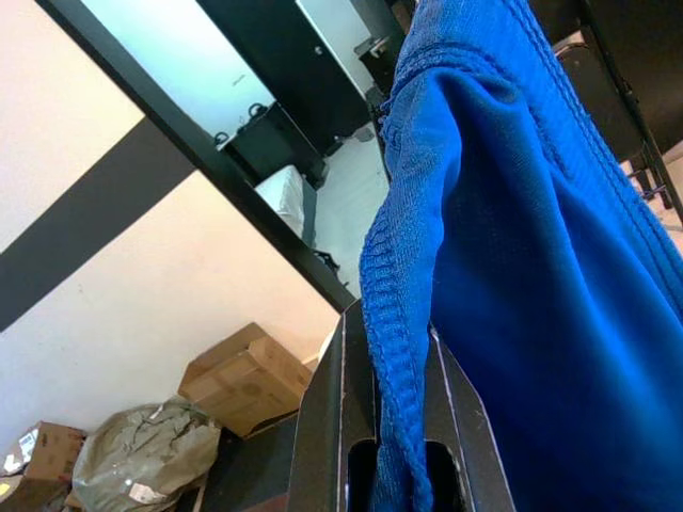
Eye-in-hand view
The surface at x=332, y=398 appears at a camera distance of 7.1 cm.
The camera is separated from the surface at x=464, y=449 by 6.5 cm.
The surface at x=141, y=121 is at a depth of 113.0 cm.
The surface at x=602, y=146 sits 12.1 cm from the camera.
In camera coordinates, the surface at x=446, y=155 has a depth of 8.3 cm.
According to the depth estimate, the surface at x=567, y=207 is 10.5 cm from the camera.
